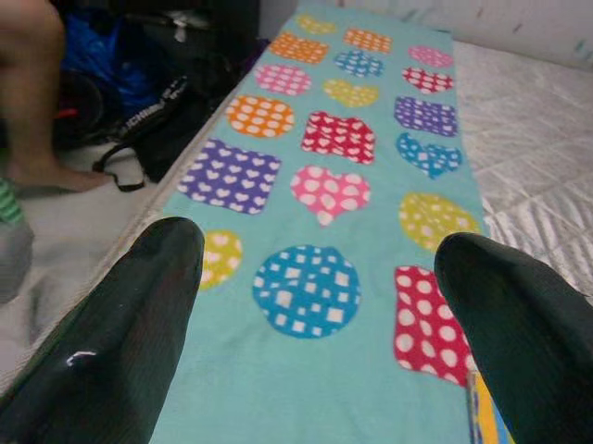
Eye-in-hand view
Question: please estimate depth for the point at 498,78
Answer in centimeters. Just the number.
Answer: 103.2

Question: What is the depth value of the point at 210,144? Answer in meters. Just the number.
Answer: 0.632

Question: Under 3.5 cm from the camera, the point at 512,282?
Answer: Nope

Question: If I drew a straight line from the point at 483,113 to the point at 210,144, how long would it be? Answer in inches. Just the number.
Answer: 25.4

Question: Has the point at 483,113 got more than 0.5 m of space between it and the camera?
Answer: Yep

